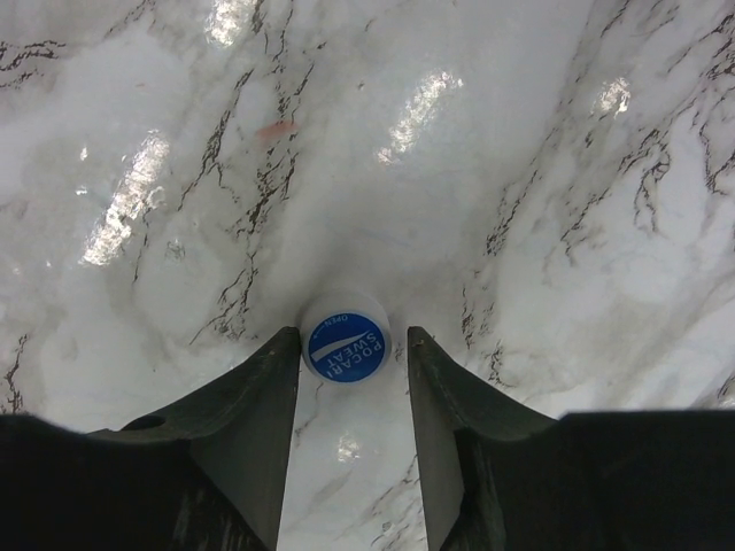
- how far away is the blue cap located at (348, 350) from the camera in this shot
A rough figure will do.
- 14 centimeters
